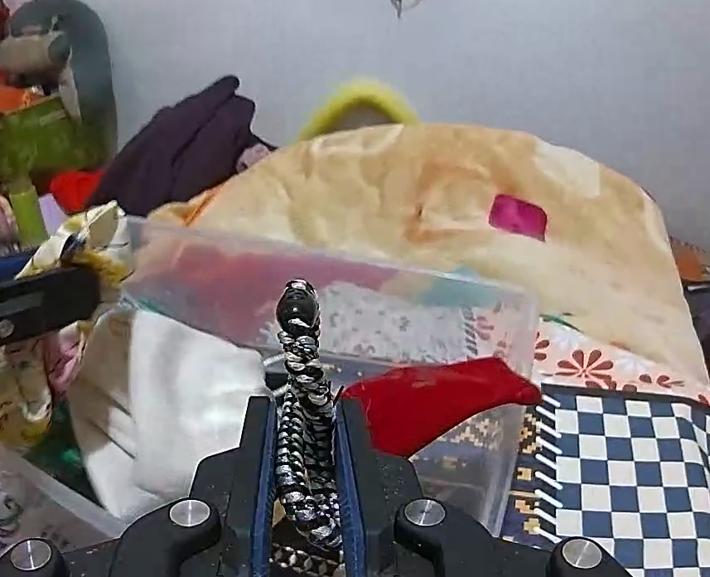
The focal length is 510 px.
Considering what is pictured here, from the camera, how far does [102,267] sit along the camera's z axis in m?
0.16

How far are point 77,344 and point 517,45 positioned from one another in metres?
1.49

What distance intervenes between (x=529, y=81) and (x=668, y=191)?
23.11 inches

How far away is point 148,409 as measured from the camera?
0.478 ft

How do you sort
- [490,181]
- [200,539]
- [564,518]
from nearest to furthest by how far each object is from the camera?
[200,539] → [564,518] → [490,181]

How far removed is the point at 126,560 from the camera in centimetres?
6.1

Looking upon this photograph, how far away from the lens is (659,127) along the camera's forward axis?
4.385 feet

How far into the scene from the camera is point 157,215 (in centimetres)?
74.4

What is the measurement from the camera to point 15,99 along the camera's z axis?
4.195ft

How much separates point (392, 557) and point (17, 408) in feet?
0.41

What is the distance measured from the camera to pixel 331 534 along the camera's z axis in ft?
0.34

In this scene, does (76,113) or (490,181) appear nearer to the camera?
(490,181)

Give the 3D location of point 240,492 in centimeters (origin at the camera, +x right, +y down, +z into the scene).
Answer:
(-1.9, 3.5, 8.3)

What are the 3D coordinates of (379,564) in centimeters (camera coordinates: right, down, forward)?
(0.5, 4.1, 6.9)

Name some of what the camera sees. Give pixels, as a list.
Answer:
- braided ring (305,405)

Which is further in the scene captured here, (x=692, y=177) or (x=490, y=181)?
(x=692, y=177)

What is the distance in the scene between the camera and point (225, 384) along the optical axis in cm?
16.6

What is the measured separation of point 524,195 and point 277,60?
1.08m
